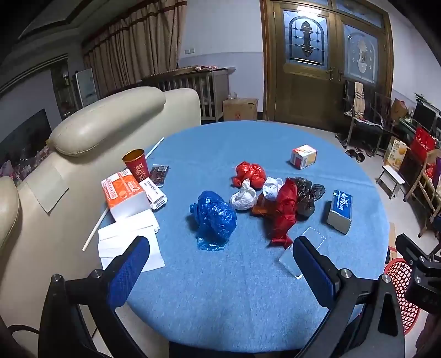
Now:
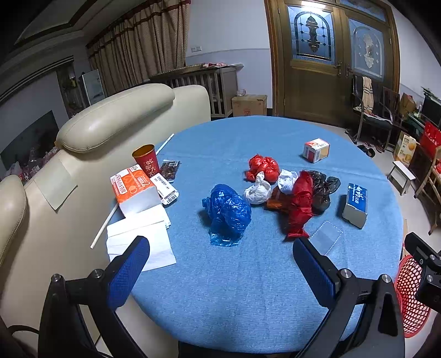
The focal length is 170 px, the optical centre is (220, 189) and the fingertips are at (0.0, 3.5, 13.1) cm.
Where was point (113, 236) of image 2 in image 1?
[104, 240]
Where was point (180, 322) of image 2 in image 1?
[169, 323]
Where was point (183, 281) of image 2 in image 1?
[172, 284]
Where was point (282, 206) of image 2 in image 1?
[267, 212]
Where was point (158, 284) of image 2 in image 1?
[148, 287]
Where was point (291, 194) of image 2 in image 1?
[276, 201]
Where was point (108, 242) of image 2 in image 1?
[99, 245]
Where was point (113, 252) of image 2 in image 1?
[104, 256]
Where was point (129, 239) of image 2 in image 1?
[123, 242]
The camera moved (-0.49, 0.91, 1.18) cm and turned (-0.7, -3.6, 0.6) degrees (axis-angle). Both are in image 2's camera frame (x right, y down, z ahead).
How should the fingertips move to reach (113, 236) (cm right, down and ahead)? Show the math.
In image 1: (104, 240)
Lens distortion: too large to triangulate
Depth ≈ 27.7 cm
Right of the camera ≈ -21.1 cm
Down from the camera ≈ 9.4 cm
Offset = (right, down, depth) - fingertips = (-21.1, 9.4, 27.7) - (0.0, 3.5, 13.1) = (-21.1, 5.9, 14.6) cm
If I closed now, would that point be between the fingertips? no
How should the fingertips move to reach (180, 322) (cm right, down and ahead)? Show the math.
In image 1: (169, 323)
Lens distortion: too large to triangulate
Depth ≈ 18.9 cm
Right of the camera ≈ -6.0 cm
Down from the camera ≈ 19.9 cm
Offset = (right, down, depth) - fingertips = (-6.0, 19.9, 18.9) - (0.0, 3.5, 13.1) = (-6.0, 16.4, 5.8) cm
If I closed now, would that point be between the fingertips? no
